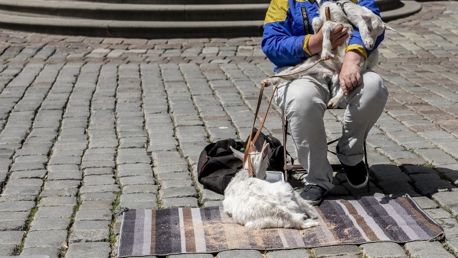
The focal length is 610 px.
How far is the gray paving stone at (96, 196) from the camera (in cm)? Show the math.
Edges: (80, 197), (116, 196)
Real size ~ 24.8 cm
Size in pixels = sqrt((116 - 80)**2 + (197 - 196)**2) = 36 px
Depth = focal length * real size / size in pixels = 610 * 24.8 / 36 = 420.2 cm
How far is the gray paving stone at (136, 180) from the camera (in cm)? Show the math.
Edges: (119, 181), (153, 179)
Real size ~ 25.3 cm
Size in pixels = sqrt((153 - 119)**2 + (181 - 179)**2) = 34 px
Depth = focal length * real size / size in pixels = 610 * 25.3 / 34 = 453.9 cm
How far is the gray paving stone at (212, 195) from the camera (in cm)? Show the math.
Edges: (201, 196), (223, 196)
Real size ~ 15.1 cm
Size in pixels = 223 - 201 = 22 px
Depth = focal length * real size / size in pixels = 610 * 15.1 / 22 = 418.7 cm
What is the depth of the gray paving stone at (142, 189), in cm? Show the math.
Edges: (122, 189), (157, 189)
Real size ~ 25.0 cm
Size in pixels = 157 - 122 = 35 px
Depth = focal length * real size / size in pixels = 610 * 25.0 / 35 = 435.7 cm
